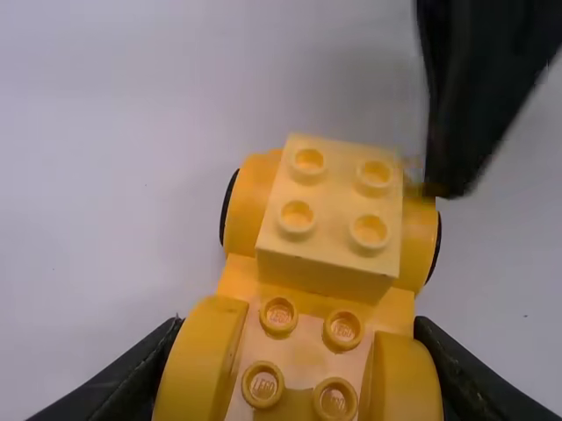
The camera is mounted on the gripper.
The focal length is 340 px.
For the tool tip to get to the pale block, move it 0.9 cm to the right, 4.0 cm up and 0.2 cm back.
